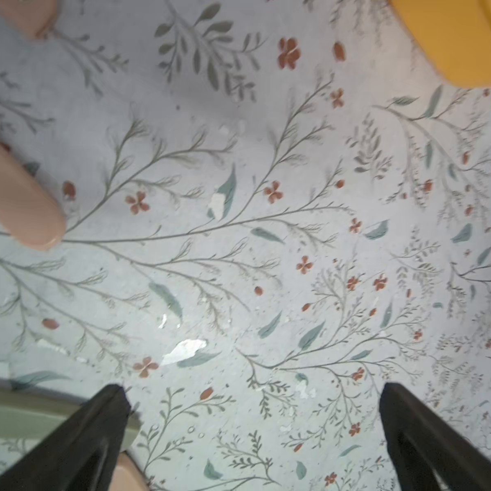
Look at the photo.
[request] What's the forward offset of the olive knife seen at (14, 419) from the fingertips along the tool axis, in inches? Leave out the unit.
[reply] 1.3
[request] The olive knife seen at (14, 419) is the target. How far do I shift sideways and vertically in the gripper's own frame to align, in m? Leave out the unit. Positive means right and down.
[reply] (-0.138, 0.064)
